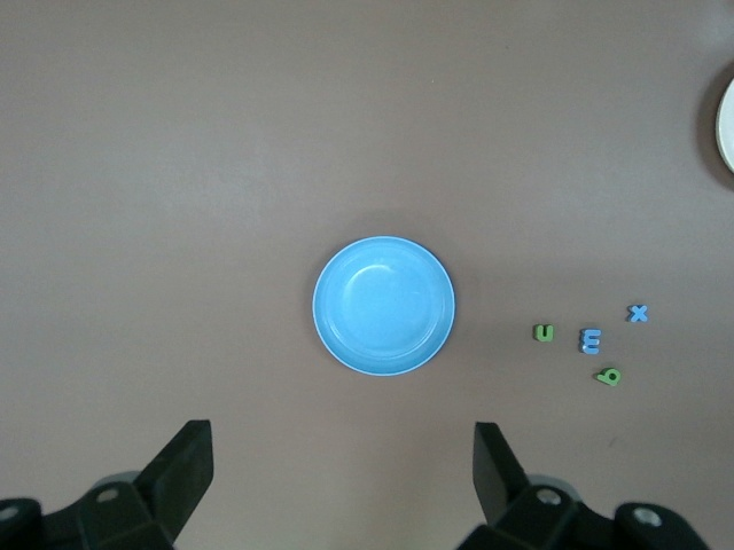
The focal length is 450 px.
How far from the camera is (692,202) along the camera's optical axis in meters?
0.635

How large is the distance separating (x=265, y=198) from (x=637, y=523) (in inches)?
23.66

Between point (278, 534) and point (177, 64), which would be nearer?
point (177, 64)

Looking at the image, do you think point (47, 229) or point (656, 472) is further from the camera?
point (656, 472)

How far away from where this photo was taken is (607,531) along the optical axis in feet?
0.326

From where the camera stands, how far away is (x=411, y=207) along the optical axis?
2.084ft

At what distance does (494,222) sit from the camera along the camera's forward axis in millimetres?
638

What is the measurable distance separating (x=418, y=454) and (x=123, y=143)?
626 millimetres

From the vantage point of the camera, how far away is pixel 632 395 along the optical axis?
67.0cm

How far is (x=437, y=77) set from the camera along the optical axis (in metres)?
0.614

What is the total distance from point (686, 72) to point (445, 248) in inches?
16.25

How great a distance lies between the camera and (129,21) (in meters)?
0.603

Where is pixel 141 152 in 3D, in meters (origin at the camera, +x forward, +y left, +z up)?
(0.624, 0.324, 0.180)

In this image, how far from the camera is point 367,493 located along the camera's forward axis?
0.687m

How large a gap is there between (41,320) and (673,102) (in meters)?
0.965

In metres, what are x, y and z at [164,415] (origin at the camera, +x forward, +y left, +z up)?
(0.671, 0.313, -0.206)

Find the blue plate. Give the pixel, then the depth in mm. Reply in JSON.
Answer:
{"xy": [384, 305], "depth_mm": 647}

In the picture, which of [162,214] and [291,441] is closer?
[162,214]
